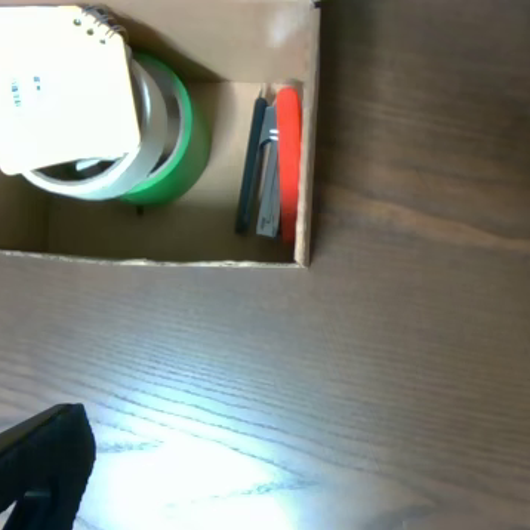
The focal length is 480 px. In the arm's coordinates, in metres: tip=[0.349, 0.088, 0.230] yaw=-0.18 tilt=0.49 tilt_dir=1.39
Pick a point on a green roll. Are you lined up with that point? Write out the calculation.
Green roll: at (175, 176)
Where the gripper would land: (318, 337)
Gap right in the image: about -0.090 m
Gap up in the image: about 0.103 m
Image right, in the arm's axes = (cos(yaw), sin(yaw)) = (cos(-0.18), sin(-0.18)) = (0.984, -0.179)
Image up, in the arm's axes = (-sin(yaw), cos(yaw)) = (0.179, 0.984)
Move = gap right * image right + gap up * image up = -0.090 * (0.984, -0.179) + 0.103 * (0.179, 0.984) = (-0.070, 0.117) m
New position = tip + move = (0.349, 0.088) + (-0.070, 0.117) = (0.279, 0.205) m
Length of the move = sqrt((-0.070)^2 + 0.117^2) = 0.136 m
Lined up (within 0.02 m)? 0.136 >= 0.02, so no
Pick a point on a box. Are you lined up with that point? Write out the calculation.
Box: at (237, 45)
Where the gripper would land: (318, 337)
Gap right in the image: about -0.050 m
Gap up in the image: about 0.179 m
Image right, in the arm's axes = (cos(yaw), sin(yaw)) = (cos(-0.18), sin(-0.18)) = (0.984, -0.179)
Image up, in the arm's axes = (-sin(yaw), cos(yaw)) = (0.179, 0.984)
Move = gap right * image right + gap up * image up = -0.050 * (0.984, -0.179) + 0.179 * (0.179, 0.984) = (-0.017, 0.185) m
New position = tip + move = (0.349, 0.088) + (-0.017, 0.185) = (0.332, 0.273) m
Length of the move = sqrt((-0.017)^2 + 0.185^2) = 0.186 m
Lined up (within 0.02 m)? 0.186 >= 0.02, so no
